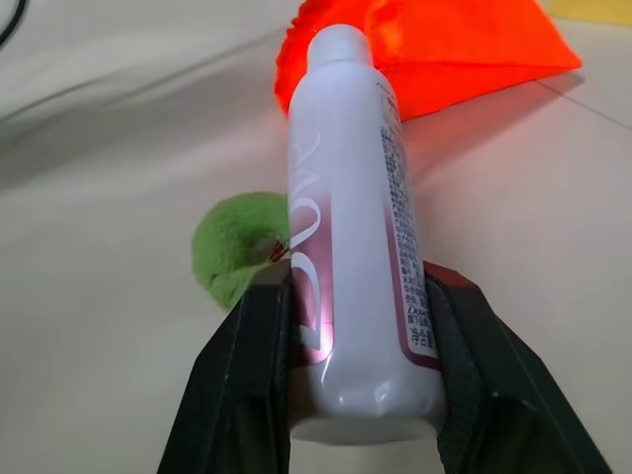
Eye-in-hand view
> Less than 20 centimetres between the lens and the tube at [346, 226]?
yes
